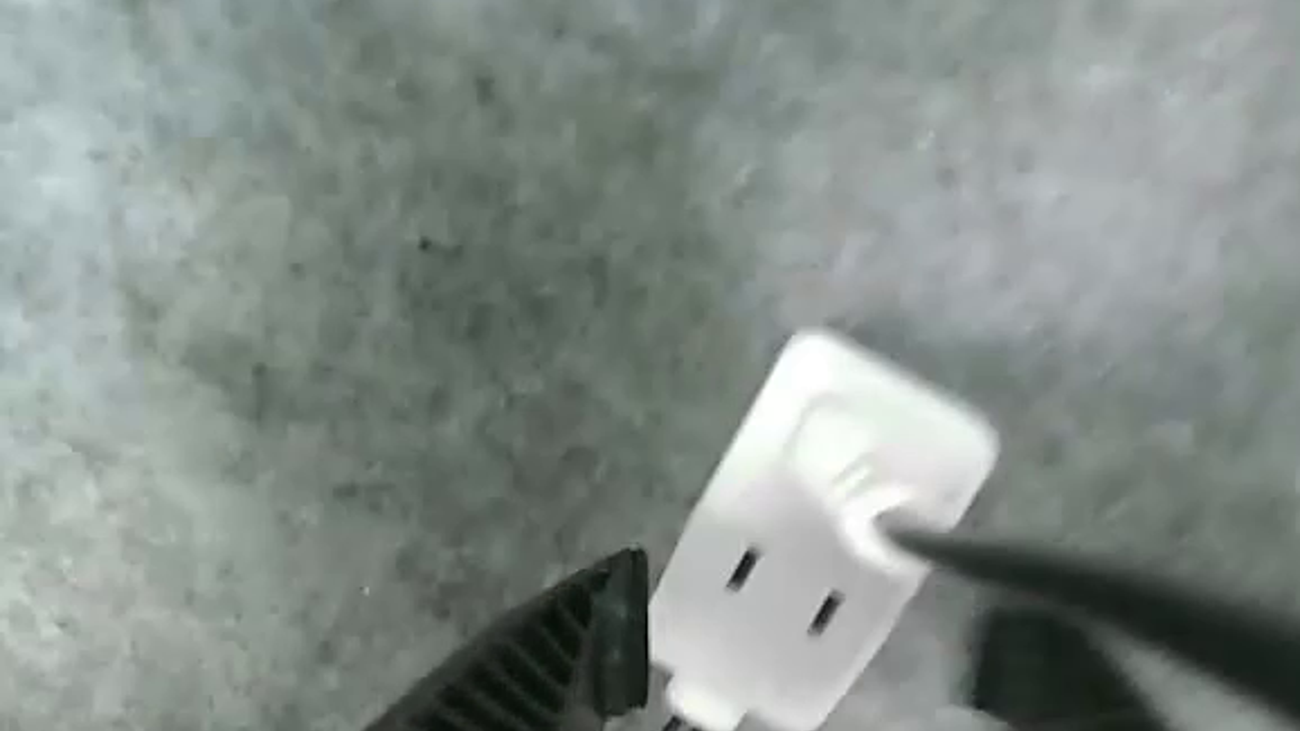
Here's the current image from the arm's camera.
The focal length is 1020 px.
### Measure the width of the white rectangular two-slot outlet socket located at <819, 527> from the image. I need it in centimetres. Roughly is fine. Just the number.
3

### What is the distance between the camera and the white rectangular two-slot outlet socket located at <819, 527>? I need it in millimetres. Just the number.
144

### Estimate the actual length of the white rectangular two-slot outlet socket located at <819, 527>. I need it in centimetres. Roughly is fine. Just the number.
6

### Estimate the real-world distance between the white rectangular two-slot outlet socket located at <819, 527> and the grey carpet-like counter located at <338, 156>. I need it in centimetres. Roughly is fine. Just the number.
9

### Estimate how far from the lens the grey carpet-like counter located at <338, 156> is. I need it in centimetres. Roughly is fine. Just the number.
15

